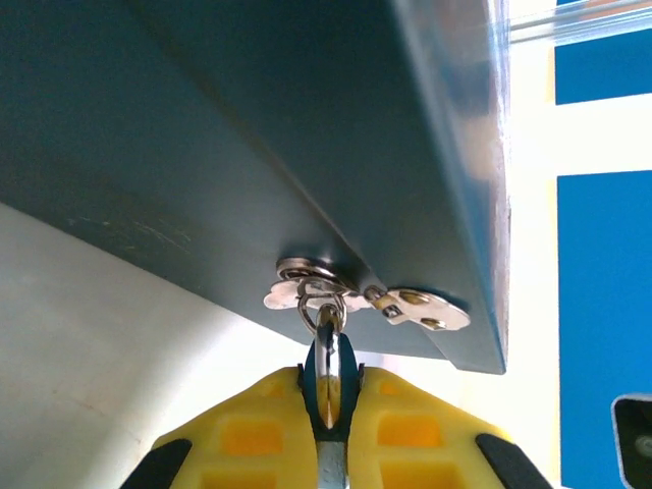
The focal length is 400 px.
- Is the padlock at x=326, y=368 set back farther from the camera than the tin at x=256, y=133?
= Yes
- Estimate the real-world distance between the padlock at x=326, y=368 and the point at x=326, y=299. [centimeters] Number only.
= 1.5
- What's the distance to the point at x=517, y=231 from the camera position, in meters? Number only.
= 0.592
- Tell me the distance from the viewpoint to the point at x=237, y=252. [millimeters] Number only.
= 80
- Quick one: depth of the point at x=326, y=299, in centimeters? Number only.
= 8.7
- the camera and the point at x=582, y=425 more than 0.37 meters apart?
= Yes
